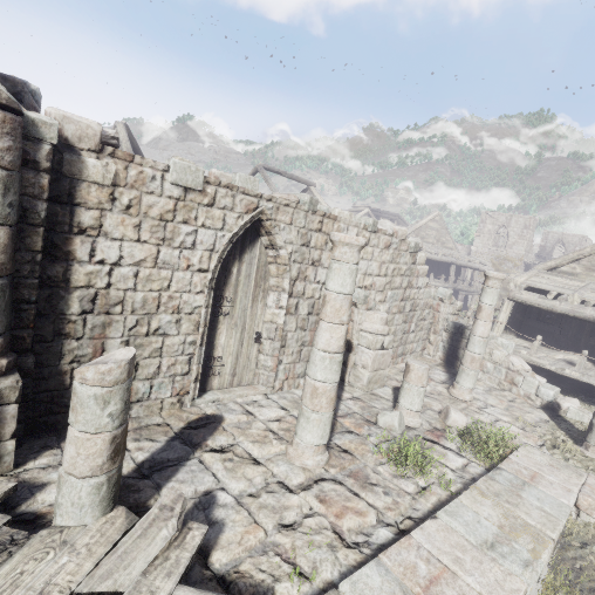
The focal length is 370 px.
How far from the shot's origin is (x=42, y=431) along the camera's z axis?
625 cm

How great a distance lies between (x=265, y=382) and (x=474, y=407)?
6486 mm

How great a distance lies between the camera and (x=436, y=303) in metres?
14.4

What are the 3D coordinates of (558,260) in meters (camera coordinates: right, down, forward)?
(11.42, -1.63, 15.78)

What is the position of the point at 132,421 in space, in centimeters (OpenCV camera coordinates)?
(-293, 219, 702)

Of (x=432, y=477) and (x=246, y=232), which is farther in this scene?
(x=246, y=232)

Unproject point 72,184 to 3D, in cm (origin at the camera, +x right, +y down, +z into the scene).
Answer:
(-324, -165, 549)

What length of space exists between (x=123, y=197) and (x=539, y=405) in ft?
44.1

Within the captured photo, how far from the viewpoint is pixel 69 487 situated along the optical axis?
13.6 ft

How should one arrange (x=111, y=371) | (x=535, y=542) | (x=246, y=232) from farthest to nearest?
(x=246, y=232) > (x=535, y=542) > (x=111, y=371)

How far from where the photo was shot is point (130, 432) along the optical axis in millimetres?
6670

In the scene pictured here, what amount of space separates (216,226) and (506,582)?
6755 mm

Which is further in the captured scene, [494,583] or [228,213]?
[228,213]

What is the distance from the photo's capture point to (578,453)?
9.09 meters

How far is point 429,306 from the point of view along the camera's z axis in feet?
45.7

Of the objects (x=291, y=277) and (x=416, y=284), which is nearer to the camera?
(x=291, y=277)

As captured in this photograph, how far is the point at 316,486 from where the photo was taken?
6053 millimetres

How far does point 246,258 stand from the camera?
8198 millimetres

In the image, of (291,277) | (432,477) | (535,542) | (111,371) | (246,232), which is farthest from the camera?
(291,277)

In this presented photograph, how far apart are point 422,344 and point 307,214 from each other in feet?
27.1

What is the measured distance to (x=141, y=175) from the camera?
6060 mm

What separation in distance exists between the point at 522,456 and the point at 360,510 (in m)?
4.46

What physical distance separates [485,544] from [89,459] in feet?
16.3
